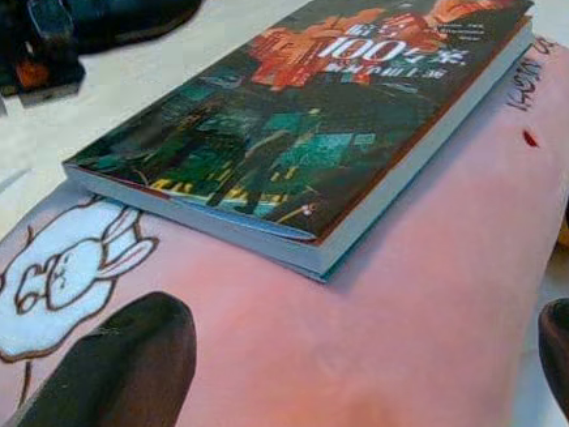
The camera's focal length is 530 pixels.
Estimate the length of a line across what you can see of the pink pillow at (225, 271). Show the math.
Actual span ≈ 22.1 cm
Edges: (30, 213), (517, 359)
Span in the image = √((517 - 30)² + (359 - 213)²) = 508 px
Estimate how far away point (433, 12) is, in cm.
27.8
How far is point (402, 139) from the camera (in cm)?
19.8
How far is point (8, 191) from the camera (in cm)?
51.2
